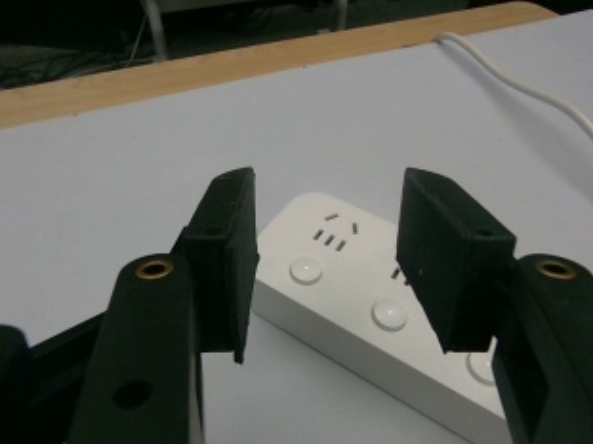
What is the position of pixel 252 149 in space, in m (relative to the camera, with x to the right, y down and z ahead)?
(-0.032, -0.054, 0.308)

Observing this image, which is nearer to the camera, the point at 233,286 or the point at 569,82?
the point at 233,286

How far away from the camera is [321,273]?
19.3 cm

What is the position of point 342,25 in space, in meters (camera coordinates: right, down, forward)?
(0.208, -0.890, 1.868)

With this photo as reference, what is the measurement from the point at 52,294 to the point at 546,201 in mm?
309

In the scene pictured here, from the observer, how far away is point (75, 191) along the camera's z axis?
10.74 inches

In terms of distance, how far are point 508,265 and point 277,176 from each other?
0.717ft

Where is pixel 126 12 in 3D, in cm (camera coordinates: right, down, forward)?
(-69.7, -86.2, 169.3)

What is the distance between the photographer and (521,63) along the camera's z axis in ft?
1.35

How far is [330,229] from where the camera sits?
21.4 centimetres

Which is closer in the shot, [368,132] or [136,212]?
[136,212]

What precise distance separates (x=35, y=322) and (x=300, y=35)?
215.2cm

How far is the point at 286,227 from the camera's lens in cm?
21.4

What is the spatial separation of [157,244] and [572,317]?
0.22 metres

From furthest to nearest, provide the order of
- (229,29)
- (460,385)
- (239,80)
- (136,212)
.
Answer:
(229,29), (239,80), (136,212), (460,385)

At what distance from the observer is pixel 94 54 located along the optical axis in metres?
1.81

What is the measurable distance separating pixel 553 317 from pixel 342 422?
0.448ft

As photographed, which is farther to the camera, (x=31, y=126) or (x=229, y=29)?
(x=229, y=29)

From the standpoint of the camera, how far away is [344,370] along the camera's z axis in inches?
7.61

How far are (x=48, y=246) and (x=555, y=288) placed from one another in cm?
25.5

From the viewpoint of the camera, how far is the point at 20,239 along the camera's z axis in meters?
0.24

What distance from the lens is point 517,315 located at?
0.245ft

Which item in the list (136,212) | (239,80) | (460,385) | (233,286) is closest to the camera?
(233,286)
